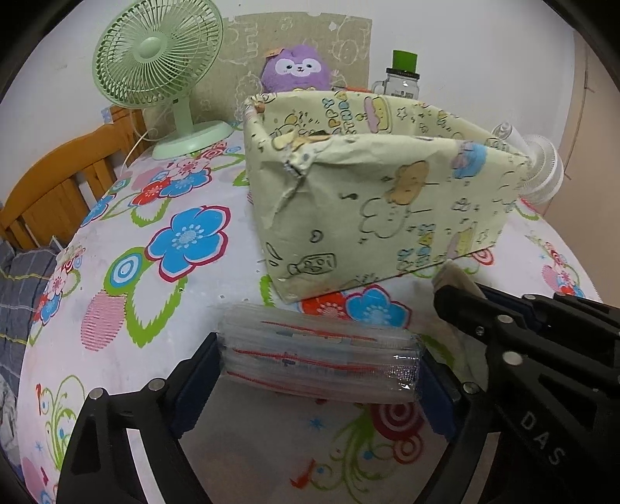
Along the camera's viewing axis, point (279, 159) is 7.0 centimetres out.
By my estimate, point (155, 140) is 42.6 centimetres from the camera.
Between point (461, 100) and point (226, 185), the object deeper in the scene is point (461, 100).
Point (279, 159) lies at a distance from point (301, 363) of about 7.8 centimetres.
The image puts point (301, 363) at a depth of 9.5 centimetres.
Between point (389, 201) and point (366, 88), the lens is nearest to point (389, 201).
